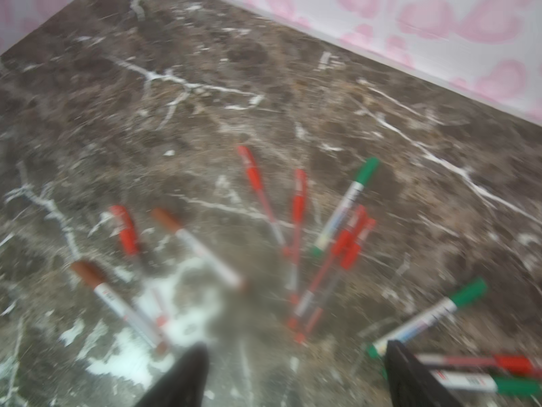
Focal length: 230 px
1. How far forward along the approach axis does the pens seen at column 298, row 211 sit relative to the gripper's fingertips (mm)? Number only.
177
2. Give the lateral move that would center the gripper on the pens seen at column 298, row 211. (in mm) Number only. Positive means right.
+7
